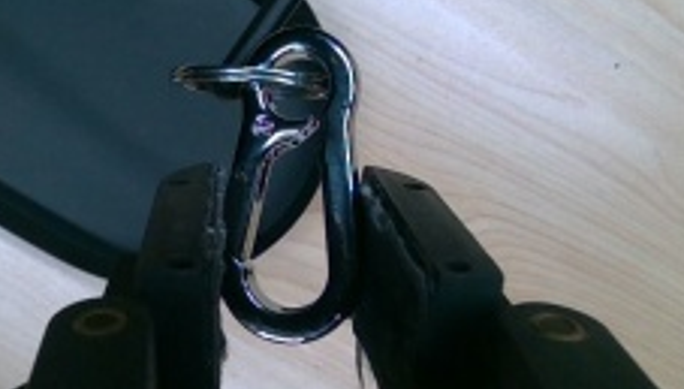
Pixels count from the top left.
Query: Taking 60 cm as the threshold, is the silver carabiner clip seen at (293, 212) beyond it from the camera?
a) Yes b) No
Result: b
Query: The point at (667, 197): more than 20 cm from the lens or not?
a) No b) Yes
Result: b
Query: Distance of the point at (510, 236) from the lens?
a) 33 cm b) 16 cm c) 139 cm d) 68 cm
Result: a
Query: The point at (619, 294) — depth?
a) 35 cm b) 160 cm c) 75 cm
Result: a
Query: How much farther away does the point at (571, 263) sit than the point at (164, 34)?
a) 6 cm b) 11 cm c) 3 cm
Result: a
